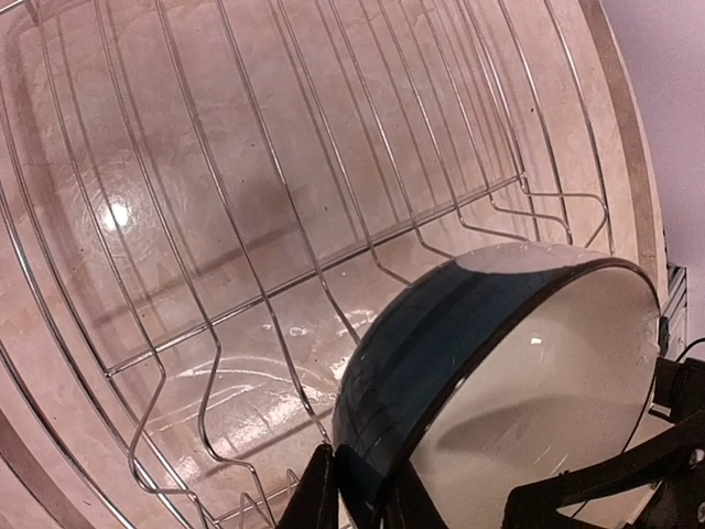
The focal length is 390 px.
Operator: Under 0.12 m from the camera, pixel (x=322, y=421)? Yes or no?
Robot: No.
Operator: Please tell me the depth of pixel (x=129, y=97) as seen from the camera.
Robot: Depth: 0.166 m.
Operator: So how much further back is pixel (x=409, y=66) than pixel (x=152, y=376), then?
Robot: 0.044 m, approximately.
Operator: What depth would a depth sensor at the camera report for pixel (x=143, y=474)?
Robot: Its depth is about 0.187 m.
